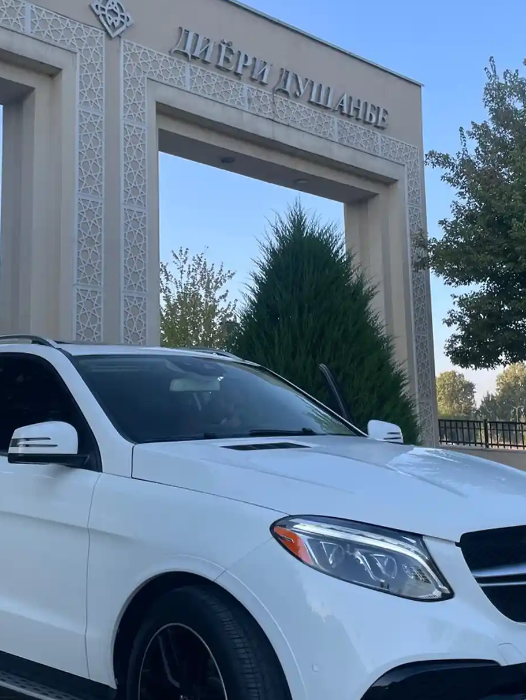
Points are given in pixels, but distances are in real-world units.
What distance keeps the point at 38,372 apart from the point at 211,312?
816 inches

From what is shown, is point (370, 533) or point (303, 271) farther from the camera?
point (303, 271)

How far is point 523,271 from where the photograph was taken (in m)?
17.2

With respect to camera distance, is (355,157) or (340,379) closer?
(340,379)

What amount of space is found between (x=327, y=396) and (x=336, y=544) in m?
7.40

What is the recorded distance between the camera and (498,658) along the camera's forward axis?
273 cm

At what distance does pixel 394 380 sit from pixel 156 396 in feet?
22.2

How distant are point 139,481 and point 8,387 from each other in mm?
1223

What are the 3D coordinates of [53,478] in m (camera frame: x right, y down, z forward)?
(-0.82, 0.50, 3.62)

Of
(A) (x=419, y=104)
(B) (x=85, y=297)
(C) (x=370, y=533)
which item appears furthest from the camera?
(A) (x=419, y=104)

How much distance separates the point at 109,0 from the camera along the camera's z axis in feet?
47.7

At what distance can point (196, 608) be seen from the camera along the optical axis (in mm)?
2918

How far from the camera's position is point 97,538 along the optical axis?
335 centimetres

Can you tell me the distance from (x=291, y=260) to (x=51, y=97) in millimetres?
5990

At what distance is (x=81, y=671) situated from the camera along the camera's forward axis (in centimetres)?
338

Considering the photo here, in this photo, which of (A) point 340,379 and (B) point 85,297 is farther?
(B) point 85,297

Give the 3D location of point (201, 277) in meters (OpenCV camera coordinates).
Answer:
(-1.71, -2.01, 25.39)

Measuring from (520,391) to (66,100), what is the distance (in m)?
57.2

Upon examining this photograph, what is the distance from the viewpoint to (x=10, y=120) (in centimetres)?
1424

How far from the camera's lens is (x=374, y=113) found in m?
19.6

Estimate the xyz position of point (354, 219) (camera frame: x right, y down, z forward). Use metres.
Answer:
(2.04, -2.95, 20.77)

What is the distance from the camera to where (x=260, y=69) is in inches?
669

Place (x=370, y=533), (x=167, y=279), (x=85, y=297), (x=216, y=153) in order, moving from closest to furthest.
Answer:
(x=370, y=533) < (x=85, y=297) < (x=216, y=153) < (x=167, y=279)
